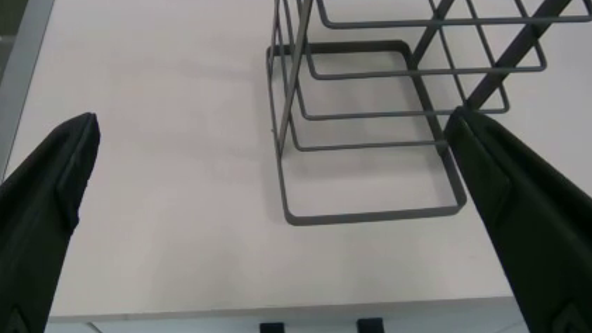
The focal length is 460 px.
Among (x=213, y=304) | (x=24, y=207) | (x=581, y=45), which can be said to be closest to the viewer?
(x=24, y=207)

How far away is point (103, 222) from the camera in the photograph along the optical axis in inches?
11.32

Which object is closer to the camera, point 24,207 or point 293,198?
point 24,207

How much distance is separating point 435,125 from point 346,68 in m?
0.085

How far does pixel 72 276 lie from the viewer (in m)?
0.269

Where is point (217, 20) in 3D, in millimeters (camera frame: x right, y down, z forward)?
(-71, -131, 401)

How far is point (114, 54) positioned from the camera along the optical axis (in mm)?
366

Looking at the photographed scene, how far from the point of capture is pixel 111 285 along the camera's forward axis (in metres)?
0.267

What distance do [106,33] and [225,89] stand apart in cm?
12.3

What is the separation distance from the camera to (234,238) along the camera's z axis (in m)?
0.292

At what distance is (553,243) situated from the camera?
94 mm

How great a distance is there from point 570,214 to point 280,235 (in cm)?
21.1

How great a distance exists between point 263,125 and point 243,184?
0.173ft

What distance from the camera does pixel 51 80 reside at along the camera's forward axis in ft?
1.129

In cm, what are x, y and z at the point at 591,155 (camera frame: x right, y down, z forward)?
(21.4, -0.9, 35.9)

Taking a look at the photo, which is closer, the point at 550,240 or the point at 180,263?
the point at 550,240

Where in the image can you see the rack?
[385,77]

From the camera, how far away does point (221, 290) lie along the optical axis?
0.273 m
